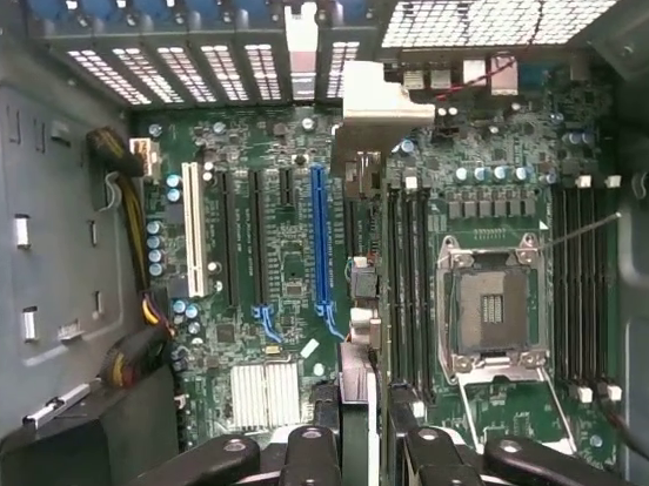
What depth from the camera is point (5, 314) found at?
17.5cm

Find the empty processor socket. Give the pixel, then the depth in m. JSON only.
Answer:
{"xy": [494, 305], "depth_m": 0.314}

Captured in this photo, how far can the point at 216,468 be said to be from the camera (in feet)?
0.295

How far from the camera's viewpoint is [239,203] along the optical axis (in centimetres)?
30.9

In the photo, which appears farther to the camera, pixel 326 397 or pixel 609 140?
pixel 609 140

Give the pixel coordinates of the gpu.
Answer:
(359,328)

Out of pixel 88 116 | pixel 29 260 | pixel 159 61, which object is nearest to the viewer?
pixel 29 260

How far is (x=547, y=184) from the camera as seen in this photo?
314mm

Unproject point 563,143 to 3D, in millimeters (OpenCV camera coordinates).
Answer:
(164, -68, 316)

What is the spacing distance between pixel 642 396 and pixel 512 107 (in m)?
0.212

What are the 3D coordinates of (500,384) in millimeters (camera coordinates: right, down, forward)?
(122, 99, 314)

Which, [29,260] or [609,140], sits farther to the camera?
[609,140]

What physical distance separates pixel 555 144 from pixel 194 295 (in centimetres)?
26.2

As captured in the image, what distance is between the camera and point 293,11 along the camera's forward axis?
20.2 centimetres

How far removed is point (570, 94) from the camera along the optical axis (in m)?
0.316

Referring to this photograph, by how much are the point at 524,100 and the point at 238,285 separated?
0.230 meters

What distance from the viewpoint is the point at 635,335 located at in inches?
11.92

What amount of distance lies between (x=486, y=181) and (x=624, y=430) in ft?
0.595

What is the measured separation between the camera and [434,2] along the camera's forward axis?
21.9 centimetres
